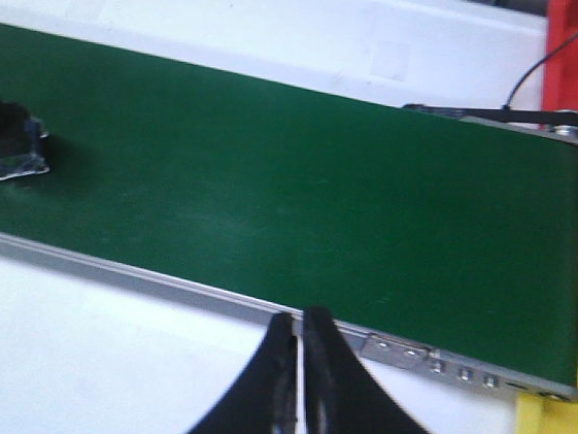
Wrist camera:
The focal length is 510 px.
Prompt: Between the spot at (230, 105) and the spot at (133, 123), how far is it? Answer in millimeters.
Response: Straight line: 64 mm.

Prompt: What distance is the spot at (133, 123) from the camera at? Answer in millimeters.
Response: Around 332 mm.

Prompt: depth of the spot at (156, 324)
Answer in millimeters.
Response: About 351 mm.

